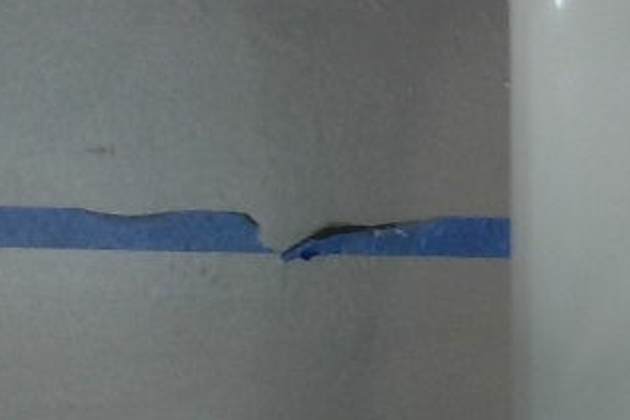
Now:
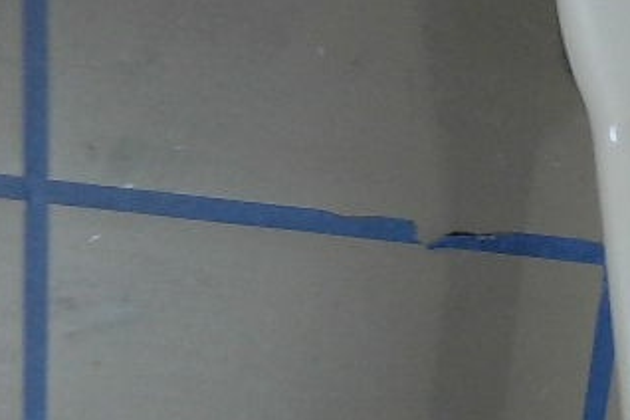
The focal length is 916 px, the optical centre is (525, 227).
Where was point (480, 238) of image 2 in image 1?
[378, 233]
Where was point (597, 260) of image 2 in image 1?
hidden
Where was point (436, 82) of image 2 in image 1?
out of view
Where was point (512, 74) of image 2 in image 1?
out of view
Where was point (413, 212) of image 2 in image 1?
[244, 199]
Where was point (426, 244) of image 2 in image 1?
[281, 252]
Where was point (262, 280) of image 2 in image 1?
[4, 333]
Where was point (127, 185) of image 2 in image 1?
out of view
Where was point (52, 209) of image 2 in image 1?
out of view
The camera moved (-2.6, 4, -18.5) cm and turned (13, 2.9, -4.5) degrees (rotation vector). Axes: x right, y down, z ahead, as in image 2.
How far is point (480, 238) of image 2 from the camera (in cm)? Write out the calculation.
In image 1: (378, 233)
Lens distortion: small
Corrected for the turn = (378, 233) rotated by (-13, -2.9, 4.5) degrees = (317, 432)
Disparity in y = 432 − 238 = 194 px
Pixels from centre = 432 − 227 = 205 px
Depth = (focal length × move down − pixels from centre × move ahead) / disparity = (916 × 4 − 205 × (-18.5)) / 194 = (3664 − (-3792.5)) / 194 = 7456.5 / 194 = 38.4 cm
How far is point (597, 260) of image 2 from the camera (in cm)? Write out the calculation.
In image 1: hidden, so can't triangulate
Estimated depth ≈ 38.6 cm
